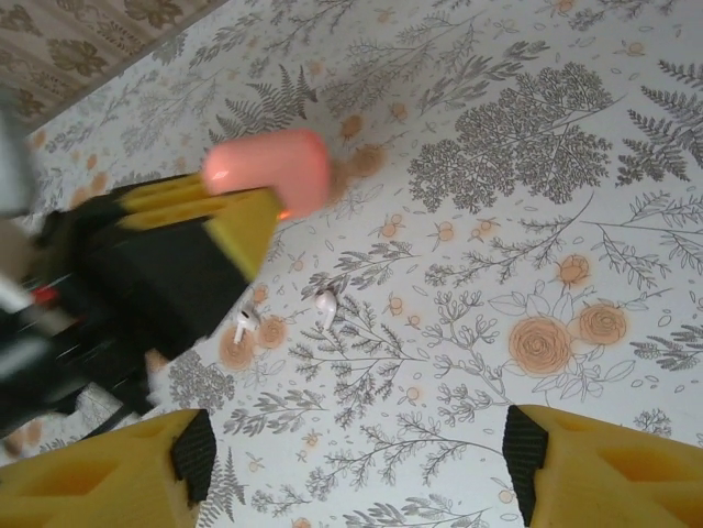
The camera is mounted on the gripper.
the earbud at [325, 301] left/right of gripper	Left
the earbud at [325, 301] depth from viewpoint	13.9 inches
